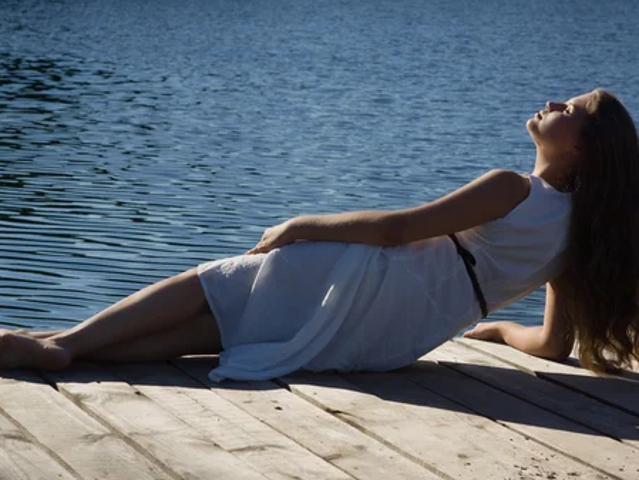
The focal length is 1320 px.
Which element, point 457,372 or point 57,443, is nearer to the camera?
point 57,443

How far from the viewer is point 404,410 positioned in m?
3.67

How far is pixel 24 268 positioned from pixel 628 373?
4.48 meters

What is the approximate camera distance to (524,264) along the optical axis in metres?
4.22

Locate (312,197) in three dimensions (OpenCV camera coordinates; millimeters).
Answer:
(-58, -351, 10825)

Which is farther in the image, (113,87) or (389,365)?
(113,87)

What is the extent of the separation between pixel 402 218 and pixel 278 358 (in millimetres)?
569

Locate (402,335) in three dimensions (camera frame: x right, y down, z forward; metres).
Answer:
(0.26, 0.30, 4.16)

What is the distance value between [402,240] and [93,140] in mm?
10048

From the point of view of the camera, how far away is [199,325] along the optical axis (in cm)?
410

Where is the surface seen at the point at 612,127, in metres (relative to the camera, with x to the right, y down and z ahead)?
(0.91, -0.35, 4.06)

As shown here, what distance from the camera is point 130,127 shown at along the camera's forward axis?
1497cm

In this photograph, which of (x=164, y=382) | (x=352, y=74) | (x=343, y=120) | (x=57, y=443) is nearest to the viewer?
(x=57, y=443)

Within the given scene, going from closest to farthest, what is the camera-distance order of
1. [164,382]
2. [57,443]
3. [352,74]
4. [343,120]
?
[57,443] < [164,382] < [343,120] < [352,74]

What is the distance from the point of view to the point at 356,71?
24147 millimetres

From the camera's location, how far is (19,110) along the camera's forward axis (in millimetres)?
16003

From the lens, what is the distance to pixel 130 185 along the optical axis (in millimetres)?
10914

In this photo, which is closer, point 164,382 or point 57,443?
point 57,443

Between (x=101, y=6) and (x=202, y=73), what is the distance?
818 inches

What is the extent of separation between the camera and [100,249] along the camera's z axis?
839cm

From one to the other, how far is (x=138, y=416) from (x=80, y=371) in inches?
22.2

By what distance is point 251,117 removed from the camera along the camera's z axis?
16.7 m

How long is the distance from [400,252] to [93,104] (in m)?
13.4
